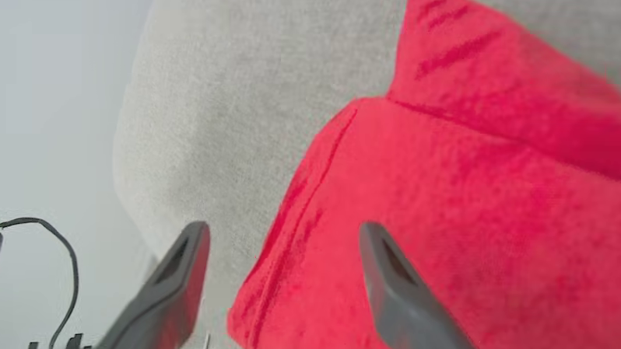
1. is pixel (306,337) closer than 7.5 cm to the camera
No.
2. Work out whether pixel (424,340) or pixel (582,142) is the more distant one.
Pixel (582,142).
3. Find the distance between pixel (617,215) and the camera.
About 11.7 cm.
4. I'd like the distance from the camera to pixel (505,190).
About 13.8 cm.
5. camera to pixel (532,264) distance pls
About 12.7 cm.
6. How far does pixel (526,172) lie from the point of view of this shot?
About 13.5 cm.
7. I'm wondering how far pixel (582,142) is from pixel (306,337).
About 12.9 cm.
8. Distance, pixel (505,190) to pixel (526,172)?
About 0.9 cm.
